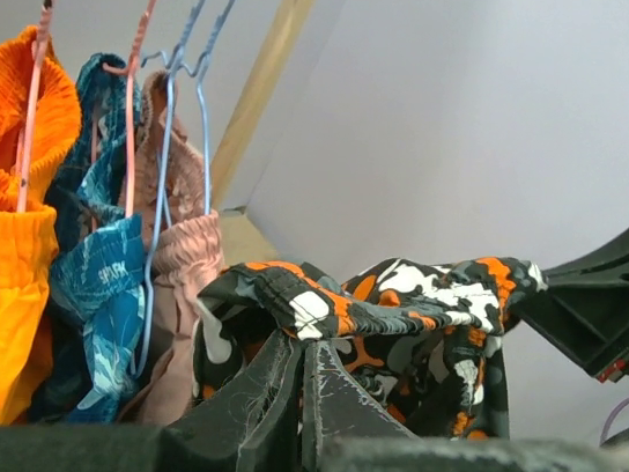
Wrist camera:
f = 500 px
Input: What's the 3D distance pixel (153, 258) to pixel (123, 315)? Measure in centimetres.
Output: approximately 8.6 cm
Input: Pixel (316, 402) and pixel (123, 315): which of them is farther from the lens?
Output: pixel (123, 315)
Input: Could you tell me how far apart pixel (512, 367) and pixel (316, 402) really are? Measure in centimetres.
Output: approximately 84.3 cm
Input: How far is pixel (539, 152) from where the picture was taken? Measure in centimetres.
Output: approximately 77.8 cm
Input: depth from camera for pixel (326, 27)
Measure in centimetres.
Output: approximately 98.4 cm
Input: Could you estimate how far pixel (222, 225) is from the camera? Measure in centimetres.
Output: approximately 108.8 cm
Input: Is it pixel (512, 367) or pixel (153, 258) that's closer to the camera?
Output: pixel (153, 258)
